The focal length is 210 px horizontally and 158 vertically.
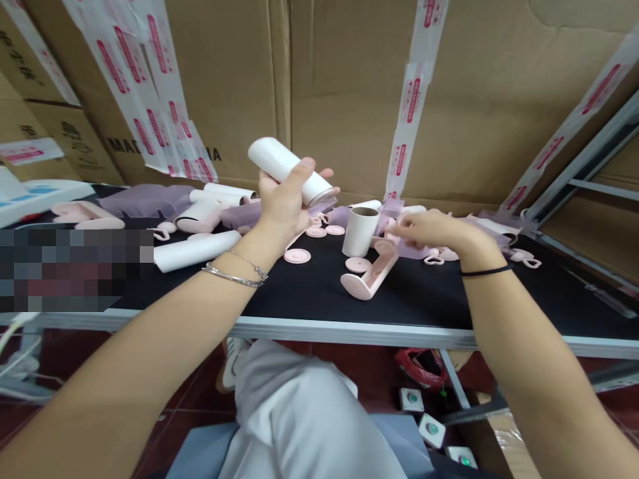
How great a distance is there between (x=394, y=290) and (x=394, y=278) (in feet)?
0.092

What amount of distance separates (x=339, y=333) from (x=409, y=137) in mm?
477

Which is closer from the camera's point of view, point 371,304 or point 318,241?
point 371,304

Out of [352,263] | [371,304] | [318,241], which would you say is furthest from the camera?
[318,241]

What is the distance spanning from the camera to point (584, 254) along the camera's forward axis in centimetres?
40.5

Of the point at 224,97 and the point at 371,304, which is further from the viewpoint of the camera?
the point at 224,97

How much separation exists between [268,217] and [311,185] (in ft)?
0.227

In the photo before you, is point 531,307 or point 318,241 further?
point 318,241

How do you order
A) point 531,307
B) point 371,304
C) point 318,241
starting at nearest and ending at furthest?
point 531,307, point 371,304, point 318,241

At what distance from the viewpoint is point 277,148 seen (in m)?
0.239

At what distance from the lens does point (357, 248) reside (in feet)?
1.061

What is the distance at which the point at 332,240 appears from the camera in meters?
0.379

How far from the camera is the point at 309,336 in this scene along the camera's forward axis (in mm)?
219

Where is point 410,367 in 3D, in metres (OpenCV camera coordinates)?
(0.347, 0.638, 0.771)

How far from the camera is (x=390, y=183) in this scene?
1.580ft

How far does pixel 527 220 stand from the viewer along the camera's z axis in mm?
481

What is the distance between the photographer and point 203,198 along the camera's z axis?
0.441m

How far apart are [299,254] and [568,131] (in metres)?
0.607

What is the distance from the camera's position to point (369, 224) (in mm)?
299

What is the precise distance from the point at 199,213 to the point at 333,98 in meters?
0.366

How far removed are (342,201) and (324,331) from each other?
0.404 meters

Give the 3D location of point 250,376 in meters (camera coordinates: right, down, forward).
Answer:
(-0.142, 0.383, 0.471)

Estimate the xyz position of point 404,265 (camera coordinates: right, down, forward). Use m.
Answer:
(0.137, 0.053, 0.324)
